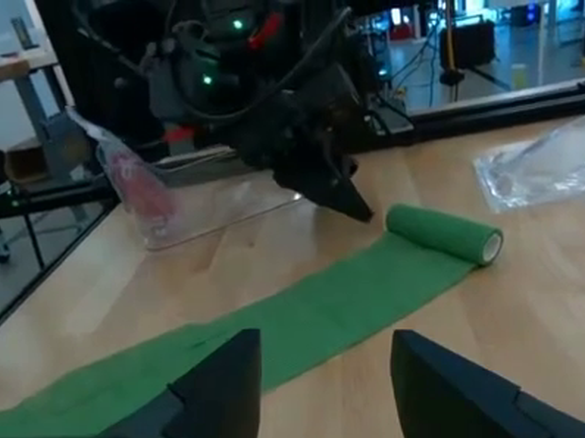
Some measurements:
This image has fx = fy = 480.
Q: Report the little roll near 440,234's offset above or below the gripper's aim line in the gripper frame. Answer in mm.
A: Go 56 millimetres down.
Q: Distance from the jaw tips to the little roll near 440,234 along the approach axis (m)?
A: Roughly 0.278 metres ahead of the tips.
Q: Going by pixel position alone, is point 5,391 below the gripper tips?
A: Yes.
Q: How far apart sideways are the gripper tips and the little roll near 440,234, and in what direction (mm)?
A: My estimate is 119 millimetres to the right.
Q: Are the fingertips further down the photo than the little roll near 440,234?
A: Yes.
